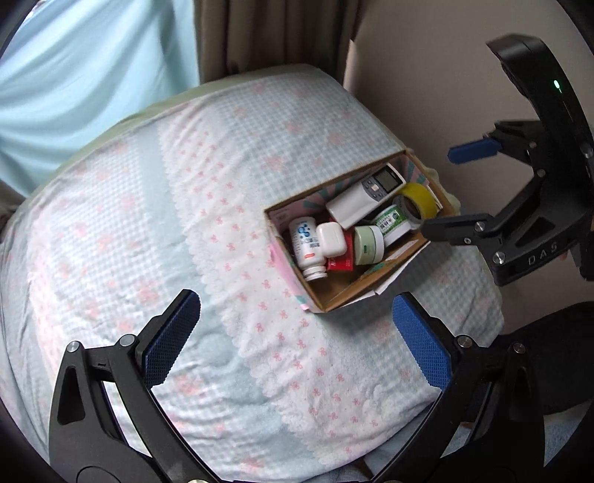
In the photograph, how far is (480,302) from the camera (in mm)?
388

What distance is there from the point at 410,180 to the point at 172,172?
1.722 ft

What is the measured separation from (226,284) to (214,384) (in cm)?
18.6

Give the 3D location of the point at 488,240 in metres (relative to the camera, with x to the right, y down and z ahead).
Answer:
(0.108, 0.008, 0.096)

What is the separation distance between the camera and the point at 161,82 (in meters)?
0.671

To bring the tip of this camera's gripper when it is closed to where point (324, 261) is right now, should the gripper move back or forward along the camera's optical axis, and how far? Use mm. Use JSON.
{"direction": "forward", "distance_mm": 241}

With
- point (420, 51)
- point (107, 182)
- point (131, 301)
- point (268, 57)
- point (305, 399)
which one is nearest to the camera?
point (305, 399)

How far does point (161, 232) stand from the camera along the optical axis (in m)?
0.406

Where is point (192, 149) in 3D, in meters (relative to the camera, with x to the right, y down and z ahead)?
(-0.253, -0.186, 0.487)

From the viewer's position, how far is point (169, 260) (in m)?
0.387

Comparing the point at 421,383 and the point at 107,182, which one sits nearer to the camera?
the point at 421,383

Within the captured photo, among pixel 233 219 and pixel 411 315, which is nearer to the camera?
pixel 411 315

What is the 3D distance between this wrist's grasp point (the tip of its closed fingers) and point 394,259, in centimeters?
26.2

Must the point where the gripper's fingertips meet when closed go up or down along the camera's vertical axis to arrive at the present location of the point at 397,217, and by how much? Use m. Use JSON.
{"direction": "up", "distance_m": 0.053}

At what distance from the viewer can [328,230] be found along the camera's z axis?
0.375 metres

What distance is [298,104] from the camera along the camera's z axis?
573 mm

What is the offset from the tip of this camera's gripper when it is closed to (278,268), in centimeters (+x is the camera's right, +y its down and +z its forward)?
(-3.4, 3.7, 26.6)

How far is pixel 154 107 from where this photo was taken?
1.787 ft

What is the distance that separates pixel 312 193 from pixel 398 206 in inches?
6.88

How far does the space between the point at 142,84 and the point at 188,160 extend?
566mm

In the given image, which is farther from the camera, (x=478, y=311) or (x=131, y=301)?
(x=478, y=311)

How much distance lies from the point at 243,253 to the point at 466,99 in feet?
2.305

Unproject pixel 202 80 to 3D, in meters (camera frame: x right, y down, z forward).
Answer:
(-0.337, -0.523, 0.640)

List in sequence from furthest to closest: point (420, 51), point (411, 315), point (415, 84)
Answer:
point (415, 84) → point (420, 51) → point (411, 315)

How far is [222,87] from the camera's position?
57.8 centimetres

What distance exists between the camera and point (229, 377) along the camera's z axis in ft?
1.038

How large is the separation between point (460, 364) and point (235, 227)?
0.415 metres
